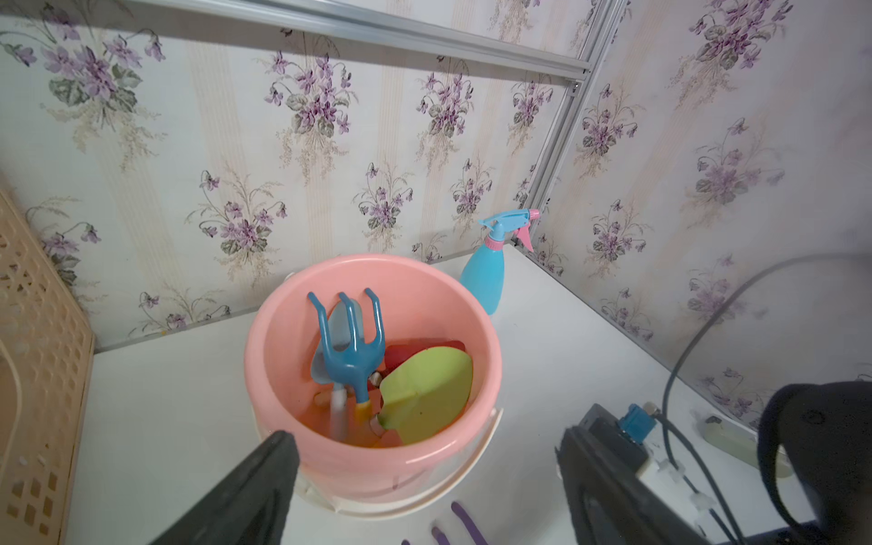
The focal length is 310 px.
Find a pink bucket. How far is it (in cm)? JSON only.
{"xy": [428, 307], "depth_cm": 35.2}
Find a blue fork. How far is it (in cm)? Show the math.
Position in the image: (352, 364)
Endpoints: (325, 359), (384, 344)
Apparent size = sqrt((384 - 325)**2 + (359 - 344)**2) = 61 px
Physical size ~ 6.4 cm
Depth = focal length * physical size / apparent size = 310 * 6.4 / 61 = 32.5 cm
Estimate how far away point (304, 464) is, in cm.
19.8
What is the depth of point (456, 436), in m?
0.216
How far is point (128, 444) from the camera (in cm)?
32.6
